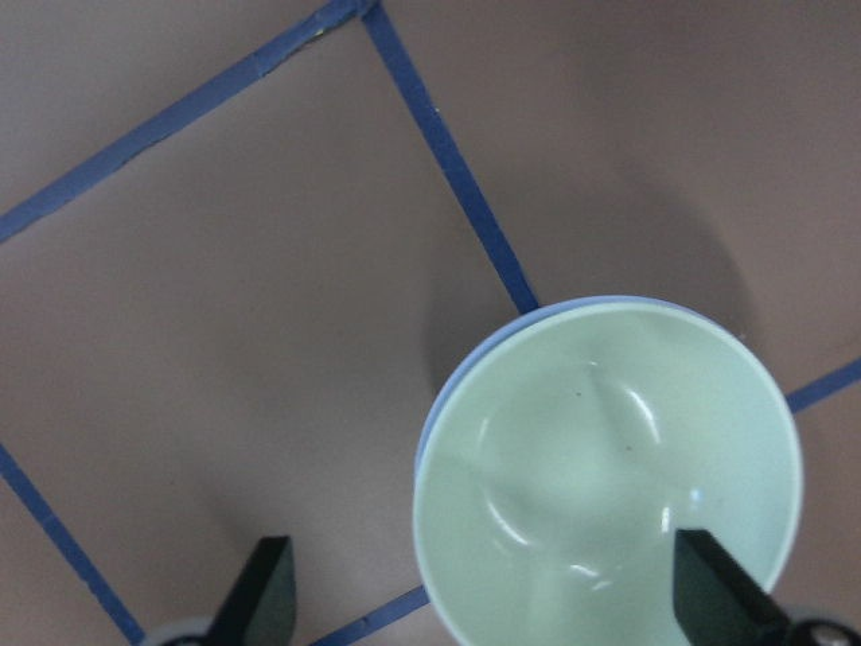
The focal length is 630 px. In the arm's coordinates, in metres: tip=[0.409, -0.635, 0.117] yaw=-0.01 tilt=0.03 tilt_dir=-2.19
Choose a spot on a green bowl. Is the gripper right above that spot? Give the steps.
Green bowl: pixel (611, 423)
Going straight down, the gripper lands at: (466, 431)
Offset right in the image ≈ 0.062 m
Offset up in the image ≈ -0.001 m
Image right, in the arm's axes = (cos(yaw), sin(yaw)) = (cos(-0.01), sin(-0.01)) = (1.000, -0.010)
Image up, in the arm's axes = (-sin(yaw), cos(yaw)) = (0.010, 1.000)
Move = offset right × image right + offset up × image up = 0.062 × (1.000, -0.010) + (-0.001) × (0.010, 1.000) = (0.062, -0.002) m
Target = tip + move = (0.409, -0.635) + (0.062, -0.002) = (0.471, -0.637) m
Length of the move = √(0.062² + (-0.002)²) = 0.062 m
Lined up (within 0.02 m)? 0.062 ≥ 0.02, so no
